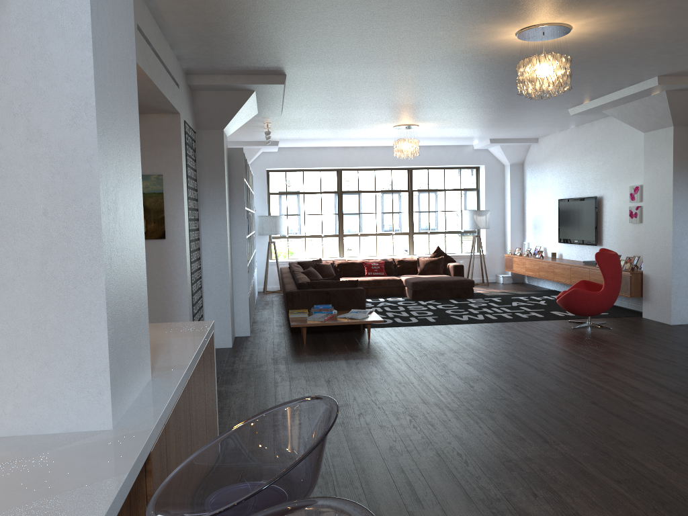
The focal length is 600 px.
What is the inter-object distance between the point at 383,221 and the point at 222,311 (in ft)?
21.9

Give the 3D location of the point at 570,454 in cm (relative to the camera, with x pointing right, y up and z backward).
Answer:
(140, -121, -367)

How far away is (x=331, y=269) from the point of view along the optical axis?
37.5 feet

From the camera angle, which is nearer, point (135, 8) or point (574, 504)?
point (574, 504)

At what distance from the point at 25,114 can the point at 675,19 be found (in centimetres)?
486

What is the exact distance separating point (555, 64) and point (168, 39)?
317cm

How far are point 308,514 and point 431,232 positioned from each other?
12.4 metres

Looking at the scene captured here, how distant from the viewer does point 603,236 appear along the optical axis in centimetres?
977

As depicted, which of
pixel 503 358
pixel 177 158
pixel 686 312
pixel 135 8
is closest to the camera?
pixel 135 8

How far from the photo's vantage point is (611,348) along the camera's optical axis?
21.3ft

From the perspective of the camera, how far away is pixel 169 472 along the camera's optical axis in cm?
207

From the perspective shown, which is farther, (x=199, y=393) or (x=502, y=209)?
(x=502, y=209)

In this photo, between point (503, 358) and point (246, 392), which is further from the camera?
point (503, 358)

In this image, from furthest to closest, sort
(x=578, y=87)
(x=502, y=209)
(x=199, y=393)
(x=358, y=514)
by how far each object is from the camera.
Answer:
1. (x=502, y=209)
2. (x=578, y=87)
3. (x=199, y=393)
4. (x=358, y=514)

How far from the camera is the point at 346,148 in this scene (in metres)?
12.5

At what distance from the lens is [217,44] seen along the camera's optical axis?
16.6 feet

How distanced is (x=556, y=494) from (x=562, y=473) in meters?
0.29

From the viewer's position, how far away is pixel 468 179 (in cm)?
1329

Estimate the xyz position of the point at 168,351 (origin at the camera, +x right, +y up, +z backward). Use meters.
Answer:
(-0.86, -0.46, -2.91)

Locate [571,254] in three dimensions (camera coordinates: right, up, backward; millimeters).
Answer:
(4129, 67, -10817)

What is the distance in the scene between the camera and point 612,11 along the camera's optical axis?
448 centimetres

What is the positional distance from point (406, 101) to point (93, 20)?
6.35 meters

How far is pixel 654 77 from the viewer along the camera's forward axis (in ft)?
22.2
